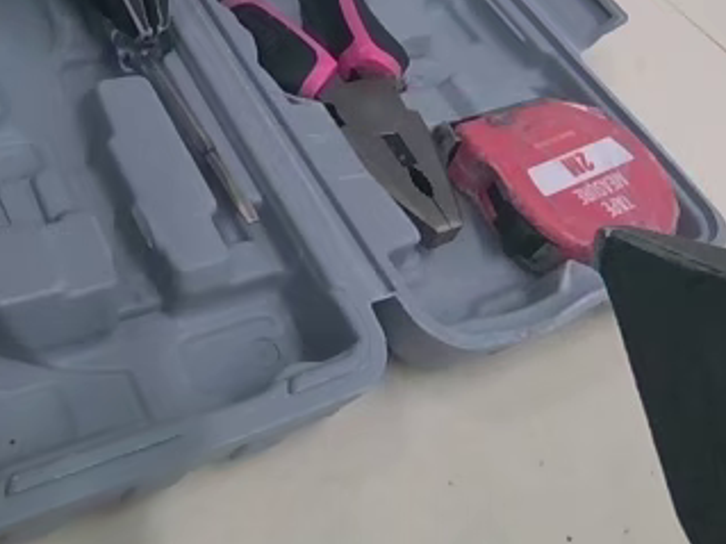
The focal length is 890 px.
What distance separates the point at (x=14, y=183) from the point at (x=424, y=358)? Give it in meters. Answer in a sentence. The distance of the point at (x=14, y=183) from the point at (x=424, y=358) is about 0.107 metres.
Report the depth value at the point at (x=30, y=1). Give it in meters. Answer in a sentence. The point at (x=30, y=1) lies at roughly 0.238 metres from the camera.
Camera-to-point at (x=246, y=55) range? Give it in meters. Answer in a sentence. The distance between the lens and the point at (x=246, y=55) is 0.245 metres.
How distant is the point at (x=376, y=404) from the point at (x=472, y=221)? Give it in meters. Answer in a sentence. The straight-line distance between the point at (x=472, y=221) and the point at (x=376, y=404) is 0.064 metres.
